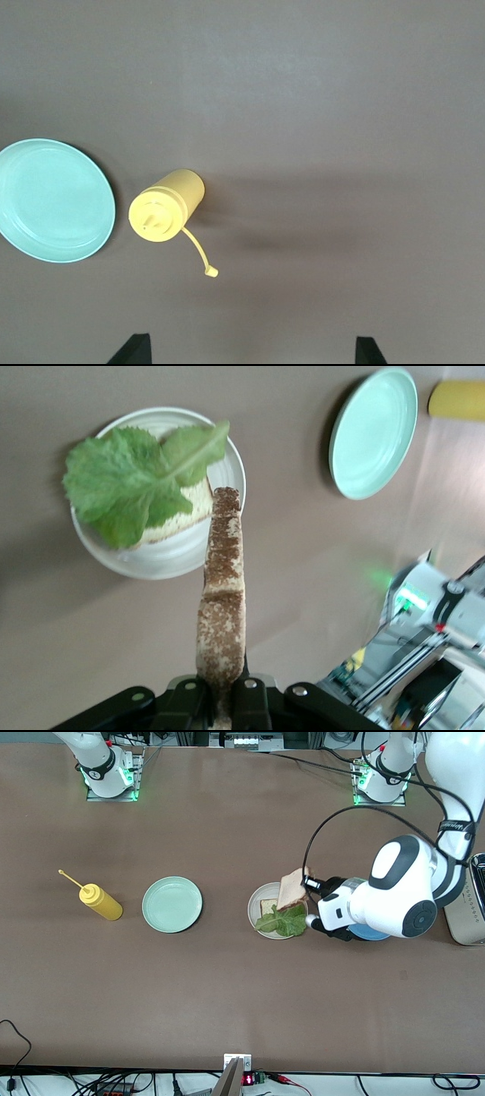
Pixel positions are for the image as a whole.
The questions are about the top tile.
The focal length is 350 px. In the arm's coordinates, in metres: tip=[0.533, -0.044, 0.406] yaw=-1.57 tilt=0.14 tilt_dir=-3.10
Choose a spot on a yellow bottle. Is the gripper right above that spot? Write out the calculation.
Yellow bottle: at (165, 206)
Spot straight below the gripper: (268, 189)
Error right in the image: about -0.114 m
Error up in the image: about 0.013 m (measured parallel to the ground, though from here the point appears below the landing spot)
Image right, in the arm's axes = (cos(yaw), sin(yaw)) = (cos(-1.57), sin(-1.57)) = (0.001, -1.000)
Image up, in the arm's axes = (-sin(yaw), cos(yaw)) = (1.000, 0.001)
Move = error right * image right + error up * image up = -0.114 * (0.001, -1.000) + 0.013 * (1.000, 0.001) = (0.013, 0.114) m
Target = tip + move = (0.533, -0.044) + (0.013, 0.114) = (0.546, 0.070) m
Length of the move = sqrt(0.013^2 + 0.114^2) = 0.115 m
Lined up (within 0.02 m)? 0.115 >= 0.02, so no
